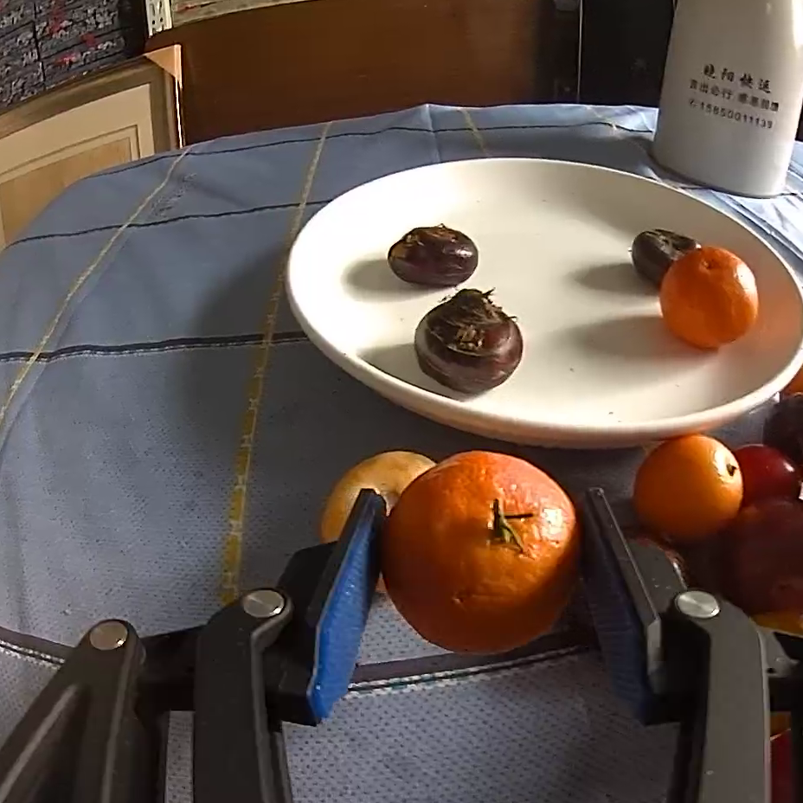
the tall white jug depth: 34.7 cm.
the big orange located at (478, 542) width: 4.0 cm.
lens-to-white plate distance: 21.9 cm.
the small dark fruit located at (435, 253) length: 4.5 cm.
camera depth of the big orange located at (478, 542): 9.7 cm.
